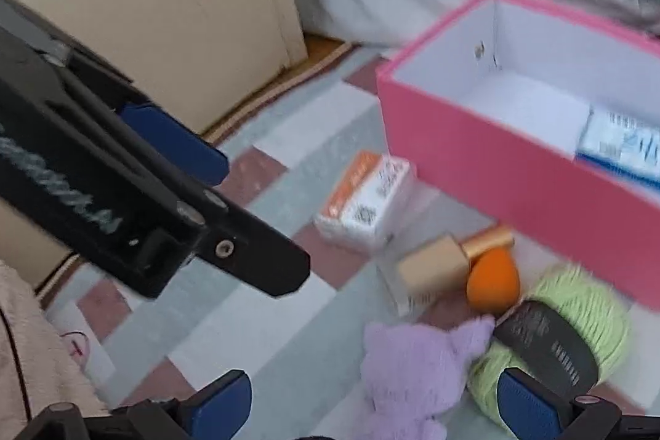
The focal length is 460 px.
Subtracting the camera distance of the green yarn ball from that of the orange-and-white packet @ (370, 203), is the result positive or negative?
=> positive
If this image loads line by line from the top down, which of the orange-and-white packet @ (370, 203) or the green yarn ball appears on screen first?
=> the orange-and-white packet
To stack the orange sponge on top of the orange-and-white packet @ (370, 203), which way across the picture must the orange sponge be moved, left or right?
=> left
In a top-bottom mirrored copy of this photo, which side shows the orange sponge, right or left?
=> right
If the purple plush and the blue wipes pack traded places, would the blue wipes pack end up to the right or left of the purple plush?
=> left
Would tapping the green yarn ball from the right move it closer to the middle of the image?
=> yes
